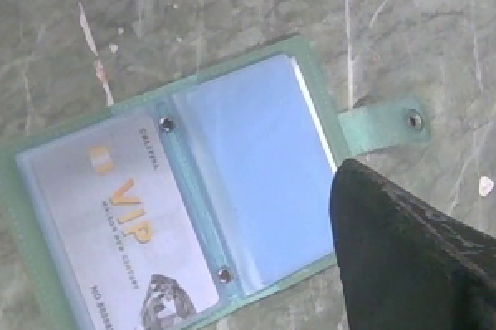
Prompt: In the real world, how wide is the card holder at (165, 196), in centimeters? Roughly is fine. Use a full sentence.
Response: Side to side, the width of the card holder at (165, 196) is about 10 cm.

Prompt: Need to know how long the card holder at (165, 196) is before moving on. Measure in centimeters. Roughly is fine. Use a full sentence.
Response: From one end to the other, the card holder at (165, 196) is roughly 16 cm.

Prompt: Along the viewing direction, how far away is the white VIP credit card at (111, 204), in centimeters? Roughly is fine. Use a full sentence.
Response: The camera is separated from the white VIP credit card at (111, 204) by 30 cm.

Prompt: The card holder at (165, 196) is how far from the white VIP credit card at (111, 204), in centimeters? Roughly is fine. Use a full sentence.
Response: The real-world distance between the white VIP credit card at (111, 204) and the card holder at (165, 196) is approximately 2 cm.

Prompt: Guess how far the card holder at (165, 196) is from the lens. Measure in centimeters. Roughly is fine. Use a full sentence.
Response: The card holder at (165, 196) sits 31 cm from the camera.

